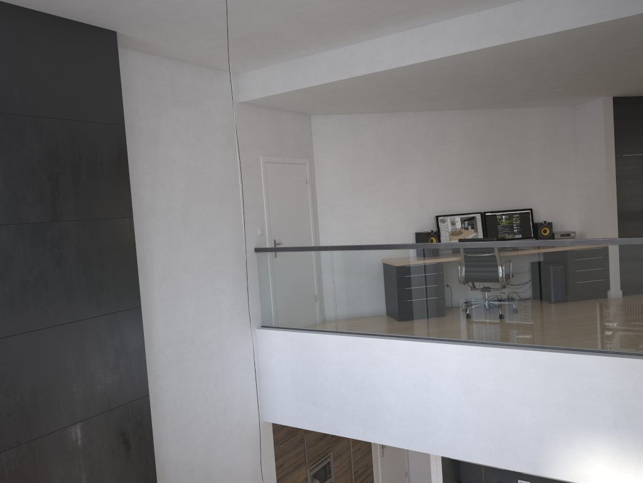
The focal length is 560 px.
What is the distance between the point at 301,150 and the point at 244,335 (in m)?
2.46

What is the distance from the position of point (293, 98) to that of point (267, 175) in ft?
3.08

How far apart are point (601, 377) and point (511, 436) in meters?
0.92

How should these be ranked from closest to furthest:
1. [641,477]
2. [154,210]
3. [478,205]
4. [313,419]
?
[641,477], [154,210], [313,419], [478,205]

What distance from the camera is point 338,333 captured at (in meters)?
5.73

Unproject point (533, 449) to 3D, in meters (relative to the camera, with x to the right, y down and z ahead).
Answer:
(1.77, 1.73, 4.64)

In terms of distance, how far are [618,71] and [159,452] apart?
19.5ft

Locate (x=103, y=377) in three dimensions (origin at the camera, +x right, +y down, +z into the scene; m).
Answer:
(-1.66, 1.03, 4.25)

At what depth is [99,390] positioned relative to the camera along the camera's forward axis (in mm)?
4219

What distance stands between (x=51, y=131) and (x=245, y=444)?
3.79m

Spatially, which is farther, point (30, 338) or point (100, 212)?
point (100, 212)

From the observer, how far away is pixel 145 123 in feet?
16.5

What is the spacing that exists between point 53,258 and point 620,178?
6978mm

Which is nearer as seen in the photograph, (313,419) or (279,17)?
(279,17)

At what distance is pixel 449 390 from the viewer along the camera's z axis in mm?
5003

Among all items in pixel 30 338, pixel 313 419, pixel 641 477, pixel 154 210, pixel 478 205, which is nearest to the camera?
pixel 30 338

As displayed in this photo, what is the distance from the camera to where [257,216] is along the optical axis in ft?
20.6

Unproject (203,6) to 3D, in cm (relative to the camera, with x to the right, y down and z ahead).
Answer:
(-85, -170, 404)

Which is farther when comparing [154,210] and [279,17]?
[154,210]

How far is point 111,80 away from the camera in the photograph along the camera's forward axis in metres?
4.38

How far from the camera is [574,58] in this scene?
517cm

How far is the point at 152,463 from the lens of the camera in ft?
15.1

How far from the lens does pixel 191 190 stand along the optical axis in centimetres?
548
